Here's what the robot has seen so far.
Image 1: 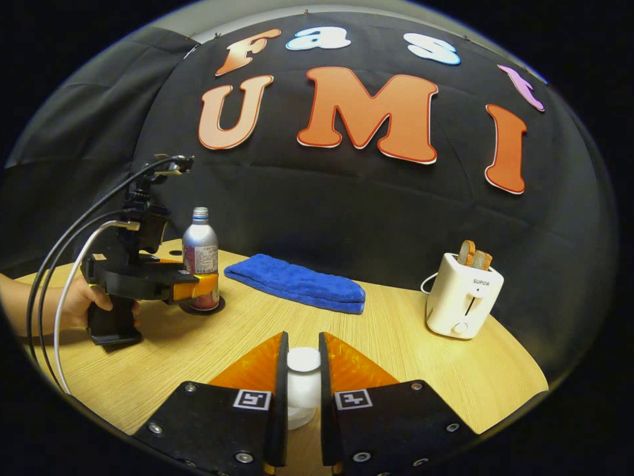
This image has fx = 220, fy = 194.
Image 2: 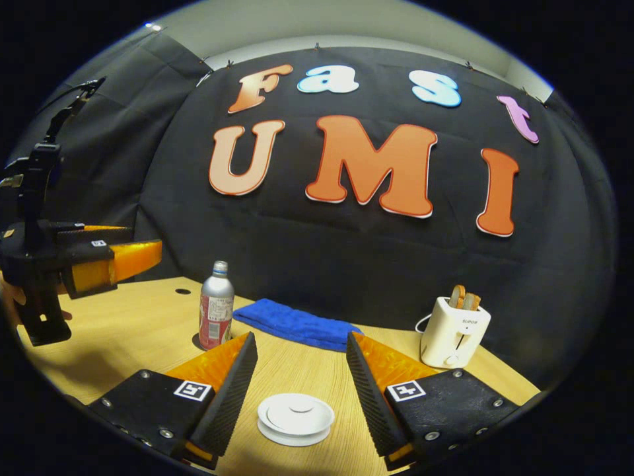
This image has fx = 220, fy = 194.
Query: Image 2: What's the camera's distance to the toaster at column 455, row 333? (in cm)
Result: roughly 31.9 centimeters
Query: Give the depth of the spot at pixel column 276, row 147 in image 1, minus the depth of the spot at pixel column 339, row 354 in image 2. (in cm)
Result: 10.5 centimeters
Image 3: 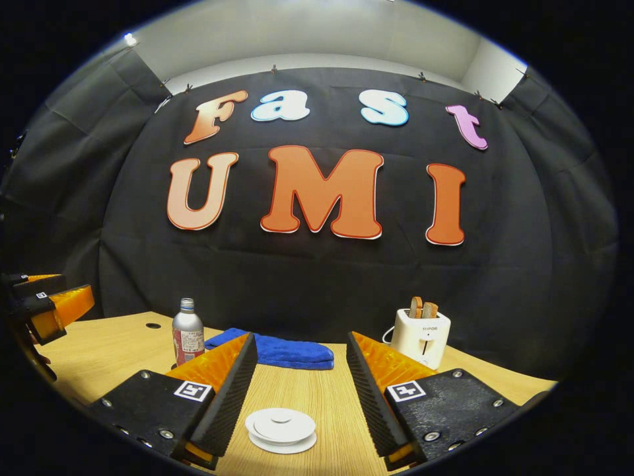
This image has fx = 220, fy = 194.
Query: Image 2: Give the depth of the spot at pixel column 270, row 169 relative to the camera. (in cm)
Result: roughly 59.7 centimeters
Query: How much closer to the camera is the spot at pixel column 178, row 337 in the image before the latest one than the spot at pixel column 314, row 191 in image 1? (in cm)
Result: 21.9 centimeters
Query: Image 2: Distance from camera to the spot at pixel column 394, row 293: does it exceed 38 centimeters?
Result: yes
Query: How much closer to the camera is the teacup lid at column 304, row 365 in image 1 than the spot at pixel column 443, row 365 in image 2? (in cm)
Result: 20.6 centimeters
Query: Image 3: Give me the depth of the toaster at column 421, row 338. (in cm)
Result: roughly 37.0 centimeters
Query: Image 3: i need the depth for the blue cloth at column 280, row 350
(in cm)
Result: roughly 47.6 centimeters
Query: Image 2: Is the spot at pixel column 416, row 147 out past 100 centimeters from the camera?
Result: no
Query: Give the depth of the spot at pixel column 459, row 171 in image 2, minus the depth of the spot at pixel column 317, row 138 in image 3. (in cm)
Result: -15.6 centimeters
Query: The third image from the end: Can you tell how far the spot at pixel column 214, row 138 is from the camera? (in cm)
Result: roughly 53.6 centimeters
